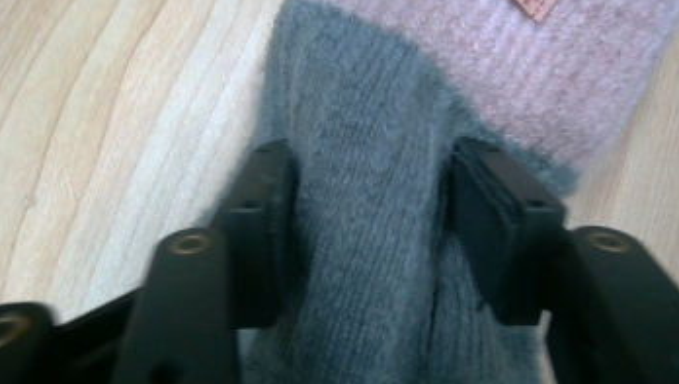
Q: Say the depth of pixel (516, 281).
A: 7 centimetres
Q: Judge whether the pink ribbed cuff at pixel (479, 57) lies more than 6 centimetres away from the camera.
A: yes
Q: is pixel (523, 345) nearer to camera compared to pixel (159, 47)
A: yes
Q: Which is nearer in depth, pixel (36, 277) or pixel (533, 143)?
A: pixel (533, 143)
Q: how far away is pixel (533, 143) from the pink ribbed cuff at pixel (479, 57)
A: 2 centimetres
